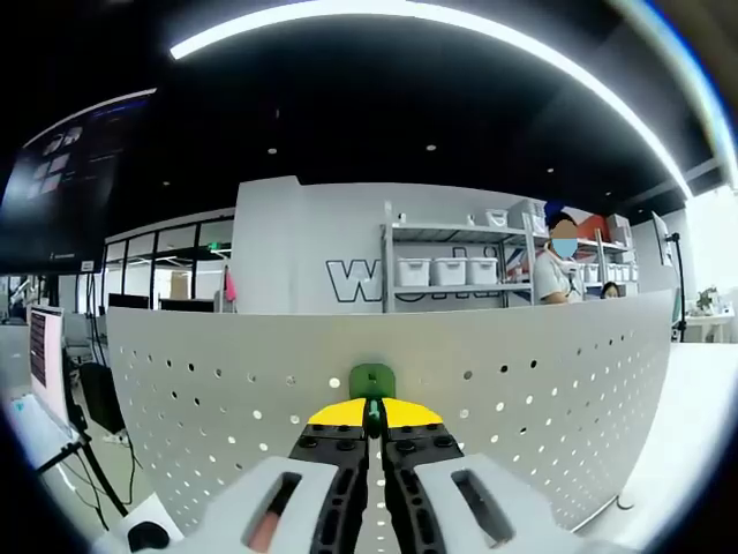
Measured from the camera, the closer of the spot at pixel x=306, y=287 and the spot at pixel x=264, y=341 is the spot at pixel x=264, y=341.
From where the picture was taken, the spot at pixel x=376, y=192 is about 2.8 m away.
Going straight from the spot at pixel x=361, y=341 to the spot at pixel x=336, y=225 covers 2.7 m.
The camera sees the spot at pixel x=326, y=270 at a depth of 2.7 m.
